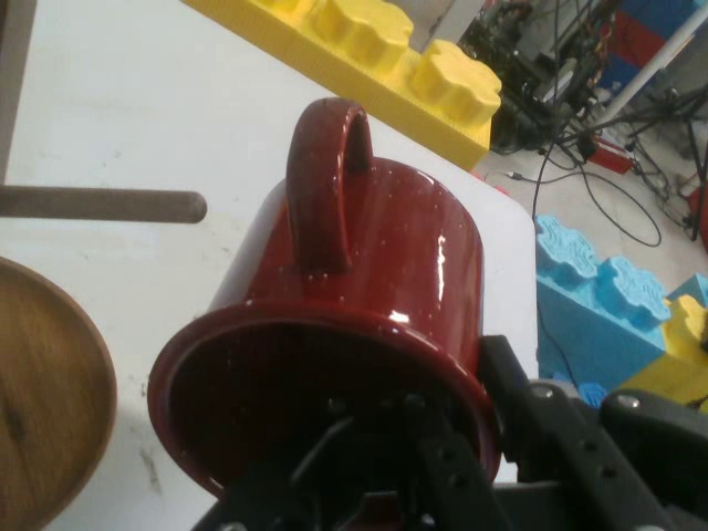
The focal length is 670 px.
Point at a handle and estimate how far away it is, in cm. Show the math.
Location: (330, 146)
Endpoints: (306, 272), (342, 100)
Span in pixels = sqrt((342 - 306)^2 + (272 - 100)^2) = 176 px
True span ≈ 3.9 cm
Distance = focal length * true span / span in pixels = 670 * 3.9 / 176 = 14.8 cm
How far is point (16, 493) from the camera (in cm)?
26.3
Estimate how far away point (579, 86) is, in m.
2.108
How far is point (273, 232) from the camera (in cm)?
16.5
